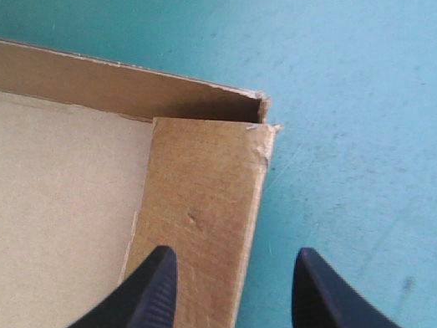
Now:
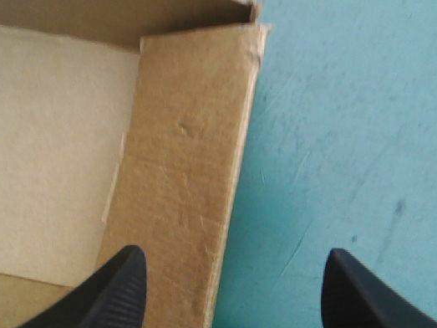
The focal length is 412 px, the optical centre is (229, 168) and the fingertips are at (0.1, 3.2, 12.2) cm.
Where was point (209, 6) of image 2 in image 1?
[218, 96]
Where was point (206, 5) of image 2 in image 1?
[215, 95]
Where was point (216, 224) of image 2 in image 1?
out of view
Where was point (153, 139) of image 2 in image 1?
[163, 223]
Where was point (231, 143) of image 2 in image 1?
[238, 245]
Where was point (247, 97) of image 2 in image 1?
[254, 200]
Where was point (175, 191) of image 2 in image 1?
[183, 283]
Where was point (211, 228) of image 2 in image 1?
out of view
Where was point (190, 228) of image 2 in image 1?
[197, 326]
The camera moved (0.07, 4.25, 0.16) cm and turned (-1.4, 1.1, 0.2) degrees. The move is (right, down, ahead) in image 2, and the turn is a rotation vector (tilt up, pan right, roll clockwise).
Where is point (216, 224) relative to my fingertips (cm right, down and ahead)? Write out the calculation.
Match in image 1: out of view, so can't triangulate
Depth ≈ 18.3 cm
Right of the camera = (x − centre x) × depth / focal length = (216 − 229) × 18.3 / 412 = -0.6 cm
Down from the camera = (y − centre y) × depth / focal length = (224 − 168) × 18.3 / 412 = 2.5 cm
Offset = (right, down, depth) − fingertips = (-0.6, 2.5, 18.3) − (0.1, 3.2, 12.2) = (-0.7, -0.7, 6.1) cm
Between the fingers? no
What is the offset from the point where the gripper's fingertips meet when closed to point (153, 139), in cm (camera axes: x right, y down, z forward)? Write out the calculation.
Match in image 1: (163, 223)
Lens distortion: small
Without the rotation = (163, 223) rotated by (1.4, -1.1, -0.2) degrees = (155, 213)
Disparity in y = 213 − 139 = 74 px
Pixels from centre = 213 − 168 = 45 px
Depth = (focal length × move down − pixels from centre × move ahead) / disparity = (412 × 4.25 − 45 × 0.16) / 74 = (1751 − 7.2) / 74 = 1743.8 / 74 = 23.6 cm
Right of the camera = (x − centre x) × depth / focal length = (153 − 229) × 23.6 / 412 = -4.4 cm
Down from the camera = (y − centre y) × depth / focal length = (139 − 168) × 23.6 / 412 = -1.7 cm
Offset = (right, down, depth) − fingertips = (-4.4, -1.7, 23.6) − (0.1, 3.2, 12.2) = (-4.5, -4.9, 11.4) cm
Between the fingers? no
